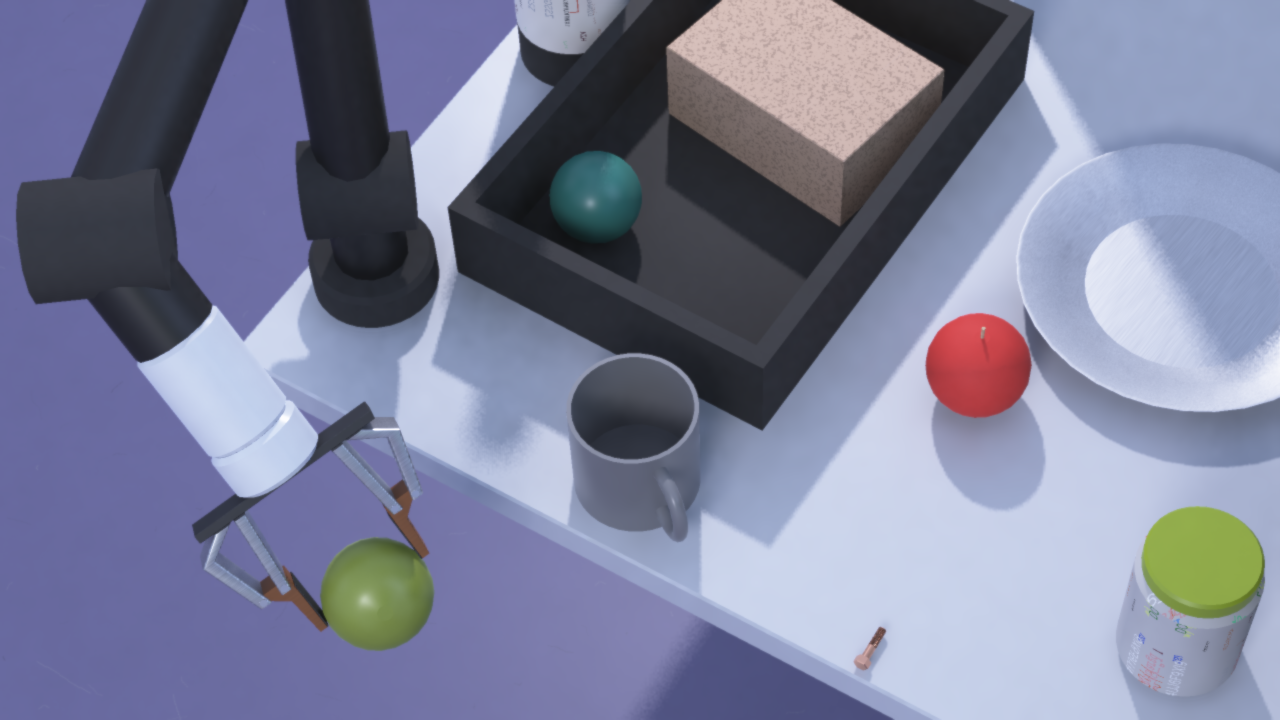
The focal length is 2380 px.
depth of the jar located at <1190, 601>
I need it in m. Answer: 1.42
Is the surface at <214, 242> in excess of 4 m from the lens? Reply YES or NO. Answer: NO
How far is the surface at <214, 242> located from the surface at <362, 178>? I need it in m. Answer: 1.12
For the log: distance between the box located at <803, 96> and the jar located at <1190, 601>? I need it in m. Answer: 0.49
Of the surface at <125, 192> and the mug located at <635, 427>, which is a longer way from the camera? Answer: mug located at <635, 427>
How much further from the camera does the surface at <316, 698> appear to be than the box located at <803, 96>? I need it in m. Answer: 0.64
Compute the depth of the ball located at <595, 197> in camera coordinates. I need it in m. Answer: 1.68
